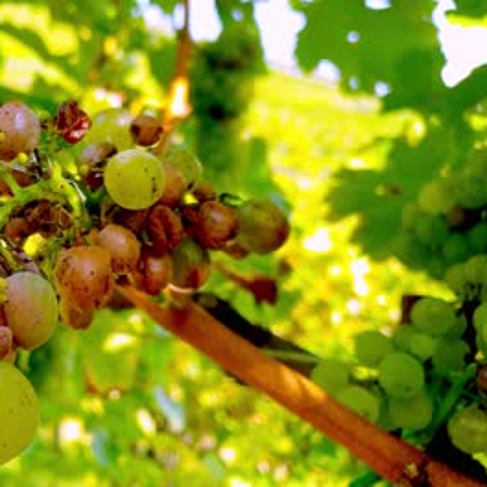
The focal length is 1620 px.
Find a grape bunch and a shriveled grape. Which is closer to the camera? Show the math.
Grape bunch: pixel (41, 264), depth ~ 28.1 cm
Shriveled grape: pixel (30, 308), depth ~ 25.5 cm
Comparison: 25.5 < 28.1
Closer: shriveled grape
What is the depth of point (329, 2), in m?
0.505
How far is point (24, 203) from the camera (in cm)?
27.8
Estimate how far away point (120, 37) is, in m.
0.616
